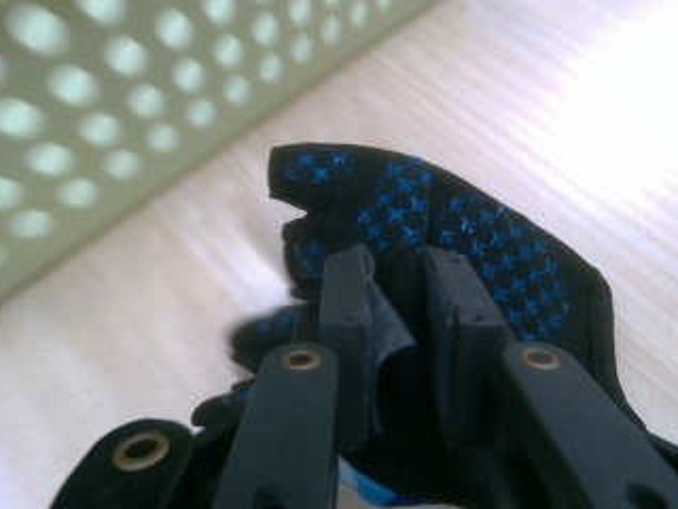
(1) Which is closer to the camera if you compare point [87, 98] and point [66, 293]? Return JSON.
Solution: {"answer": "point [87, 98]"}
(2) Estimate how far from the lens point [617, 58] is. I need it in centimetres. Return JSON.
Solution: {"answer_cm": 19.5}
(3) Which is closer to where the photo was taken from, point [596, 160] or point [58, 329]? Return JSON.
Solution: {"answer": "point [58, 329]"}
(4) What's the depth to point [1, 268], in centimetres? Return JSON.
Solution: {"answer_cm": 13.3}
(5) Along the viewing direction, how far away is point [397, 191], in centimetres? Return JSON.
Solution: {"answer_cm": 11.9}
